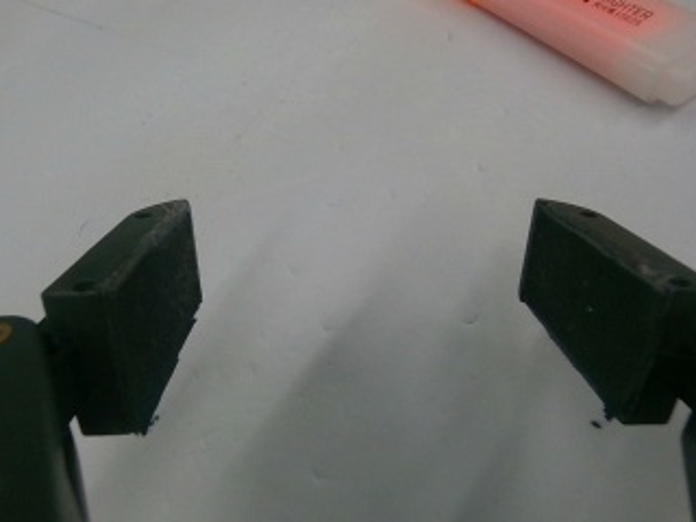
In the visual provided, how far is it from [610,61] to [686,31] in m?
0.018

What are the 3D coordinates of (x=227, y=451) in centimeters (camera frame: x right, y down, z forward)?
(-3.0, 4.7, 11.4)

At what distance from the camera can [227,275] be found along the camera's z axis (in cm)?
13.9

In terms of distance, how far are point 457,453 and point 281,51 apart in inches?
6.26

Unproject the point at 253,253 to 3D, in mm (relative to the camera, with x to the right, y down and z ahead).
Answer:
(-29, -2, 141)

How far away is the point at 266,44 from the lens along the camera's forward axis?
0.626 feet

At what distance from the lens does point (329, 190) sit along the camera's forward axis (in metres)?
0.146

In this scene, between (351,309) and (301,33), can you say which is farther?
(301,33)

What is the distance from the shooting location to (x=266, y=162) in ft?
0.520

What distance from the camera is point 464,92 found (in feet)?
0.501

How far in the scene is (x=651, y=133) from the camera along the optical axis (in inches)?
5.12

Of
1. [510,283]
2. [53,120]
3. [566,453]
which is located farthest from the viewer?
[53,120]

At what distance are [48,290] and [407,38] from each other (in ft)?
0.490

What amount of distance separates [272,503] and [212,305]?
0.184 ft

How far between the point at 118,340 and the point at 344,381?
59 mm

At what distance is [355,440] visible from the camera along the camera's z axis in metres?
0.109

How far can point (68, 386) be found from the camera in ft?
0.234

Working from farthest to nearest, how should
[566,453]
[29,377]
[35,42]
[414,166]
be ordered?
[35,42], [414,166], [566,453], [29,377]

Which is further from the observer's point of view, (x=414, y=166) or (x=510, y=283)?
(x=414, y=166)

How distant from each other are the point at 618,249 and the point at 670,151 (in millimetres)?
68

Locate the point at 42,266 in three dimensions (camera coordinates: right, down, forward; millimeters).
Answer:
(-106, 2, 159)

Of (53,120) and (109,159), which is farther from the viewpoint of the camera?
(53,120)

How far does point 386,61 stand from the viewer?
16.8 cm
